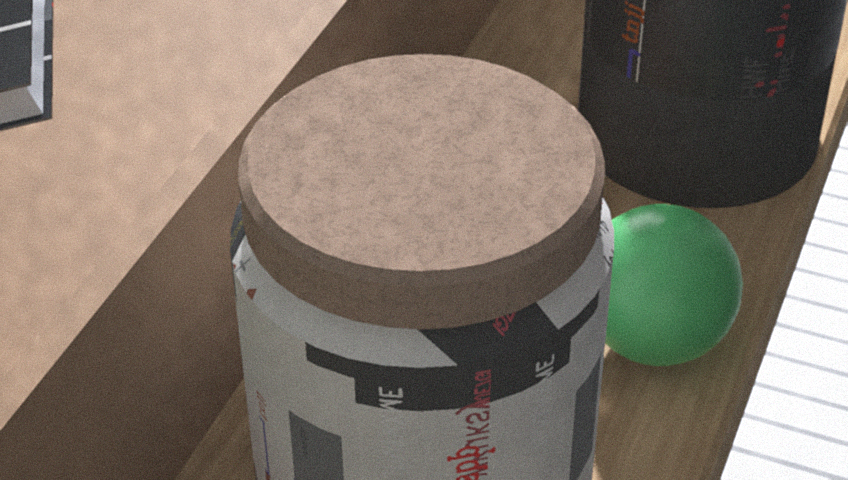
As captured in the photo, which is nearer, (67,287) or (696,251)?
(696,251)

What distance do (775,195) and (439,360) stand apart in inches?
8.44

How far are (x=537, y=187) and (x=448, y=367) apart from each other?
1.55 inches

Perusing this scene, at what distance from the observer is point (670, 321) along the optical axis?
1.356 feet

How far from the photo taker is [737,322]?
45.3 cm

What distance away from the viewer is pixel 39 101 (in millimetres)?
382

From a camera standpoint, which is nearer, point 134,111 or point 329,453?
point 329,453

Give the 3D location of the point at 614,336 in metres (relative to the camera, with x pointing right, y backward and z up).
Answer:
(0.049, -0.422, -0.025)

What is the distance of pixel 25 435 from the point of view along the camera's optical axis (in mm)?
333

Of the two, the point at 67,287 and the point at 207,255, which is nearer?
the point at 207,255

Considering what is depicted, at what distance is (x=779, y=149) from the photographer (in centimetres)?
48.1

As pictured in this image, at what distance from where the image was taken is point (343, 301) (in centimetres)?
30.6

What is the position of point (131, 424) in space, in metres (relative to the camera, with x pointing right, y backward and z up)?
(-0.068, -0.379, -0.043)

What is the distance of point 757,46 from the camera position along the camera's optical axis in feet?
1.480

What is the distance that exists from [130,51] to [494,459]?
268mm

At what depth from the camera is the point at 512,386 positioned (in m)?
0.318

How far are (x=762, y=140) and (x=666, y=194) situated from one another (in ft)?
0.109
